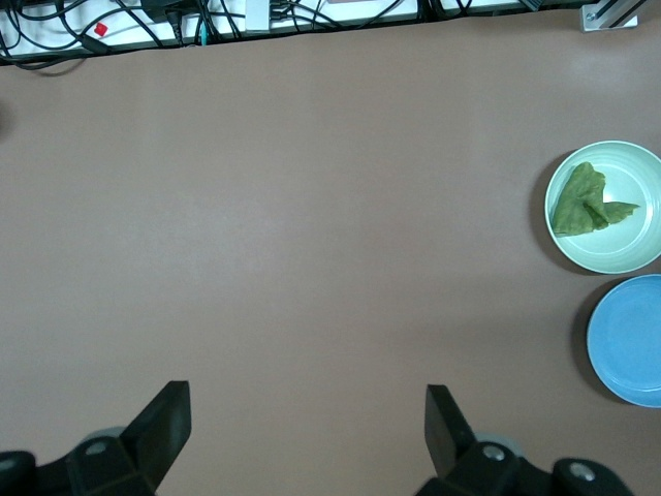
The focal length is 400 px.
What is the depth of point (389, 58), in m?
0.631
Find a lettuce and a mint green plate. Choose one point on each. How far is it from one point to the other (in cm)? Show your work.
Lettuce: pixel (580, 202), depth ≈ 60.0 cm
Mint green plate: pixel (630, 244), depth ≈ 61.1 cm
Gap across the image ≈ 10.6 cm
Depth gap = 61.1 - 60.0 = 1.1 cm
Total distance = √(gap across the image² + depth gap²) = √(10.6² + 1.1²) = 10.7 cm
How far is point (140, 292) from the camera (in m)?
0.639
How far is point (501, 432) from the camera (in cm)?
61.9
